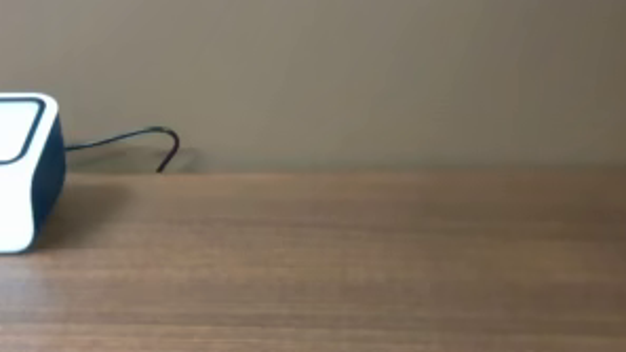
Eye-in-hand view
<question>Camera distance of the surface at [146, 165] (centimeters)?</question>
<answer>64.0 cm</answer>
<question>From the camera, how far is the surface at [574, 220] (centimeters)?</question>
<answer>54.1 cm</answer>
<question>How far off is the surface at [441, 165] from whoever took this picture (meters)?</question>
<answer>0.643 m</answer>
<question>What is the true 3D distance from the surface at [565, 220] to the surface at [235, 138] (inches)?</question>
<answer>11.5 in</answer>
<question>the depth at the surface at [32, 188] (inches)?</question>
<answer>19.2 in</answer>
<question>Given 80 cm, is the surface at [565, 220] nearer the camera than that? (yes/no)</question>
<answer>yes</answer>
